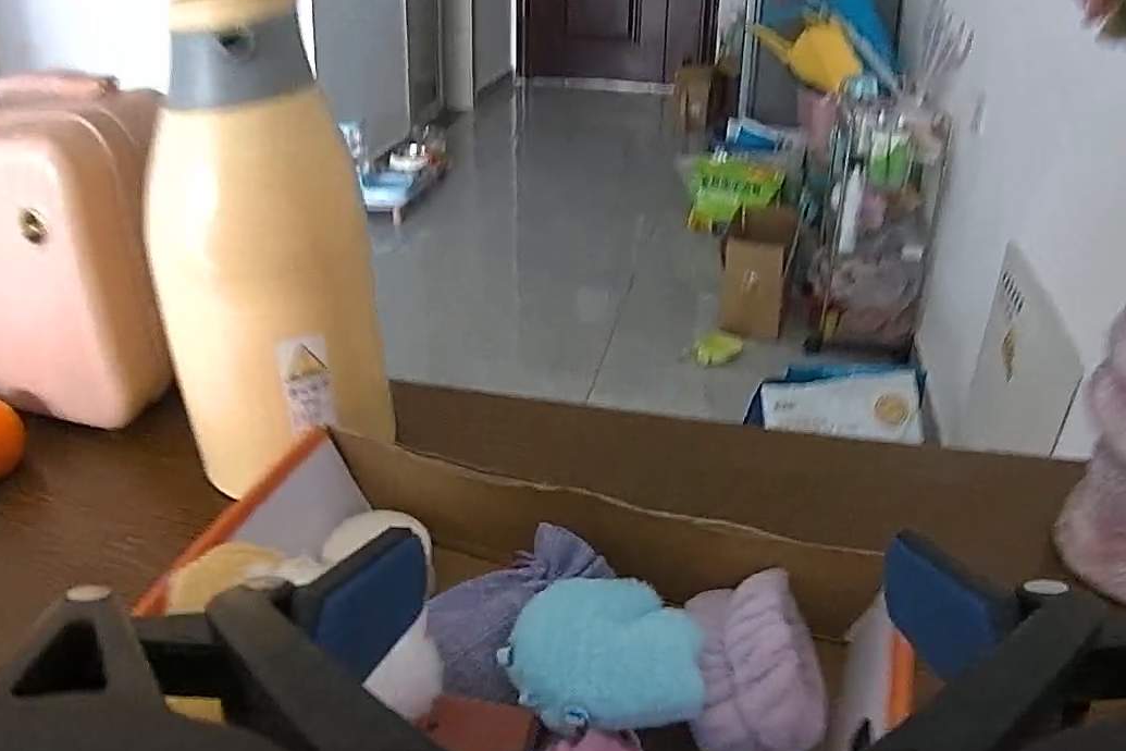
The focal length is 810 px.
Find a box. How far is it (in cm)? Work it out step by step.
Position in the image: (762, 234)
Endpoints: (724, 263), (789, 275)
Span in the image = √((789 − 724)² + (275 − 263)²) = 66 px
Physical span ≈ 17.4 cm
Depth = focal length × physical span / span in the image = 810 × 17.4 / 66 = 213.5 cm
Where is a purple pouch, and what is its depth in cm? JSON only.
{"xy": [471, 617], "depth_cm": 36.6}
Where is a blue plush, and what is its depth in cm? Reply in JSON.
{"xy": [598, 651], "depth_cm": 32.1}
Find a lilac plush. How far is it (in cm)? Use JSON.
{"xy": [762, 666], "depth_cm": 32.8}
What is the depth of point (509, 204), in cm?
305.5
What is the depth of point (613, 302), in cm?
239.0
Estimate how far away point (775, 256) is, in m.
2.08
